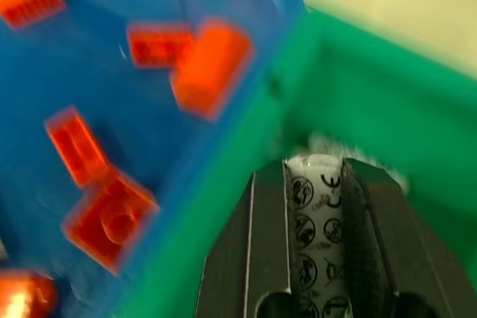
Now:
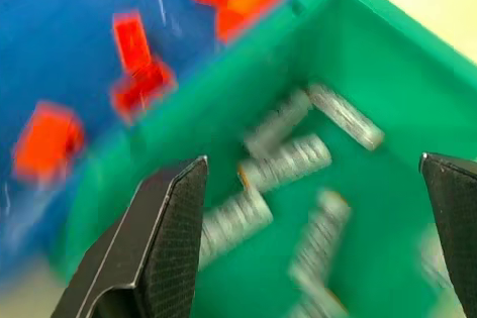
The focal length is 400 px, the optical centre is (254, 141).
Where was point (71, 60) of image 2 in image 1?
[11, 188]
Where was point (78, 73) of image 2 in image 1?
[24, 203]
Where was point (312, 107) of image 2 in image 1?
hidden
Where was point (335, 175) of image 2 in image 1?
hidden
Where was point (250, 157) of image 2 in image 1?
hidden
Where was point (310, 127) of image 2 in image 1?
hidden
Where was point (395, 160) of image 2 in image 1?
[430, 205]
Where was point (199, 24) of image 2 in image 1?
[154, 97]
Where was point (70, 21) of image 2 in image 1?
out of view
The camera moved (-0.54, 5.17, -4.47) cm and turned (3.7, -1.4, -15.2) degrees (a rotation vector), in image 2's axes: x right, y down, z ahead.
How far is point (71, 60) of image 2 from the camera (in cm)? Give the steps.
In image 1: (11, 188)
Lens distortion: small
Corrected for the turn = (11, 188) rotated by (-3.7, 1.4, 15.2) degrees = (16, 149)
Shift in y = 149 - 60 = 89 px
Pixels from centre = 149 - 141 = 8 px
Depth = (focal length * move down - pixels from centre * move ahead) / shift = (400 * 5.17 - 8 * (-4.47)) / 89 = (2068 - (-35.76)) / 89 = 2103.76 / 89 = 23.6 cm
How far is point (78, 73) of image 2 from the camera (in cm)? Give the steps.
In image 1: (24, 203)
Lens distortion: small
Corrected for the turn = (24, 203) rotated by (-3.7, 1.4, 15.2) degrees = (24, 167)
Shift in y = 167 - 73 = 94 px
Pixels from centre = 167 - 141 = 26 px
Depth = (focal length * move down - pixels from centre * move ahead) / shift = (400 * 5.17 - 26 * (-4.47)) / 94 = (2068 - (-116.22)) / 94 = 2184.22 / 94 = 23.2 cm
